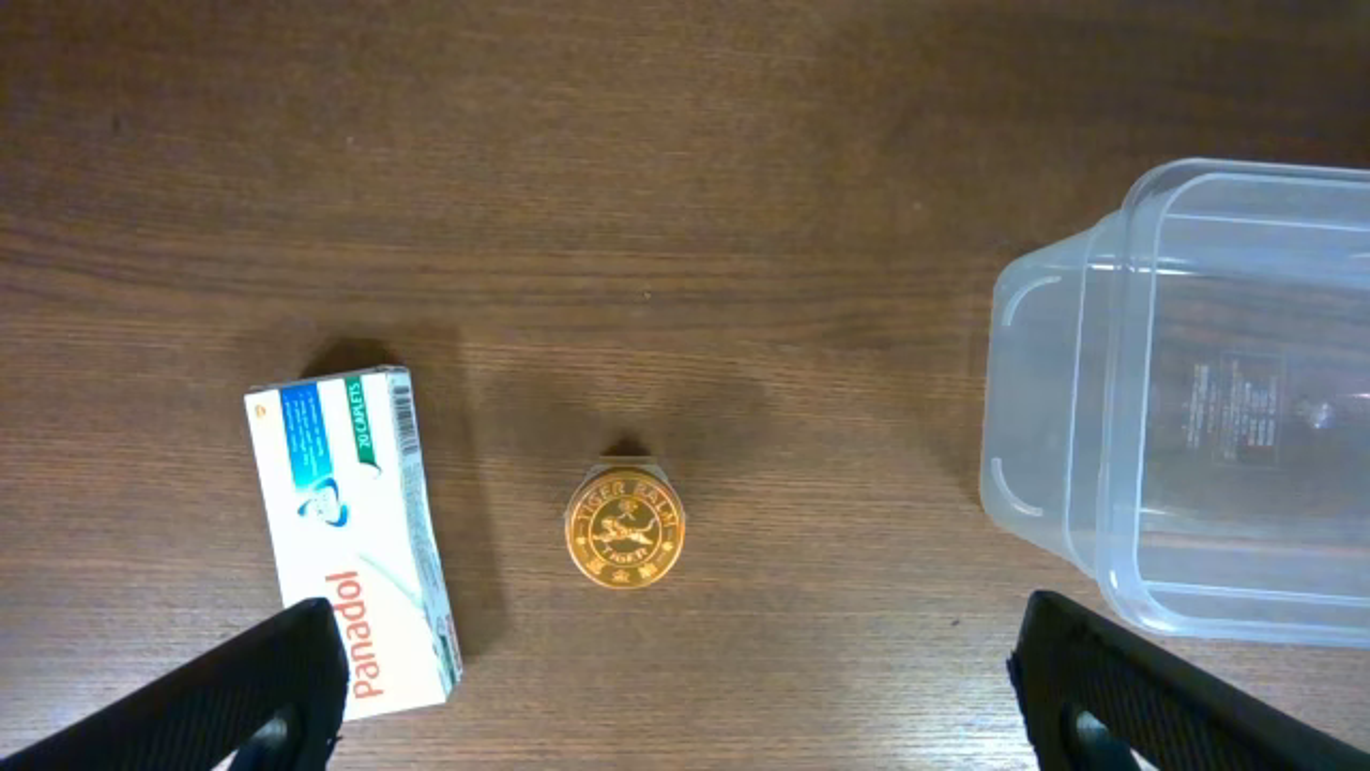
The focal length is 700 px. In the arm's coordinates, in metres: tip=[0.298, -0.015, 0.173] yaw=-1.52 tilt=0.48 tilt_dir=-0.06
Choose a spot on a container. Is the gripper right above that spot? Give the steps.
Container: pixel (1178, 459)
Spot straight below the gripper: (661, 498)
Gap right in the image ≈ 0.222 m
Gap up in the image ≈ 0.010 m
Image right, in the arm's axes = (cos(yaw), sin(yaw)) = (cos(-1.52), sin(-1.52)) = (0.051, -0.999)
Image up, in the arm's axes = (-sin(yaw), cos(yaw)) = (0.999, 0.051)
Move = gap right * image right + gap up * image up = 0.222 * (0.051, -0.999) + 0.010 * (0.999, 0.051) = (0.021, -0.221) m
New position = tip + move = (0.298, -0.015) + (0.021, -0.221) = (0.319, -0.236) m
Length of the move = sqrt(0.021^2 + (-0.221)^2) = 0.222 m
Lined up (within 0.02 m)? 0.222 >= 0.02, so no
